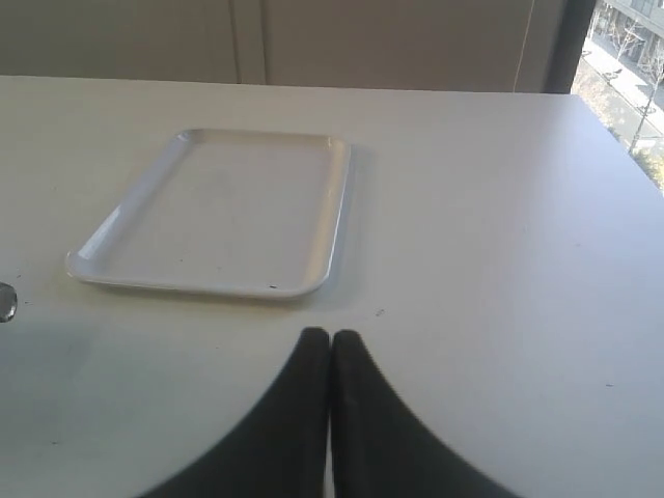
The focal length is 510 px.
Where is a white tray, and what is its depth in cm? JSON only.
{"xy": [231, 215], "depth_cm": 44.1}
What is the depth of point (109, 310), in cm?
35.0
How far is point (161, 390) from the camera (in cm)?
29.5
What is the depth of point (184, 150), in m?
0.54
